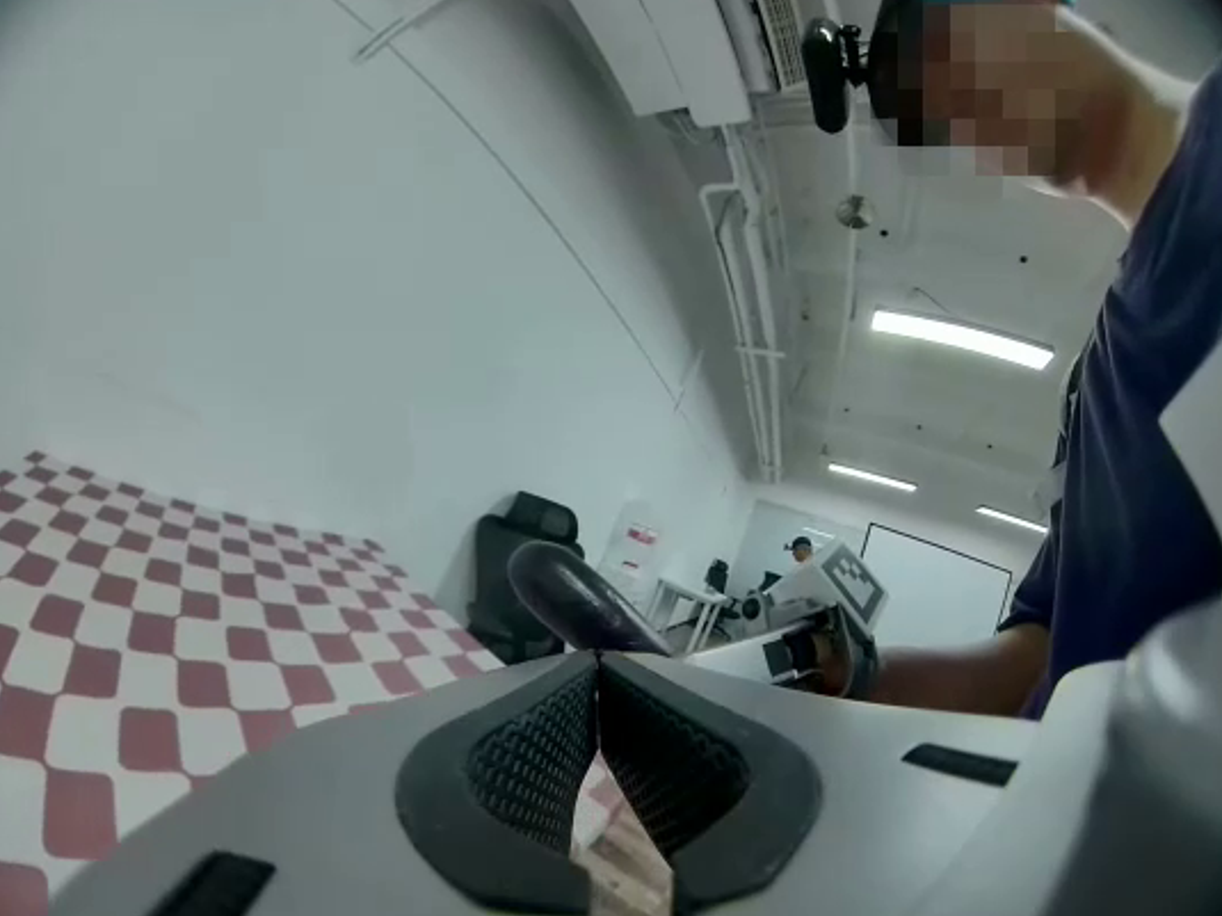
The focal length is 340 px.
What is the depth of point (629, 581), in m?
2.092
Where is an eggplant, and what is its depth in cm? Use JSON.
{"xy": [574, 592], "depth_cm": 18.3}
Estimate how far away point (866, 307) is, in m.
2.392
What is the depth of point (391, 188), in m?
0.731
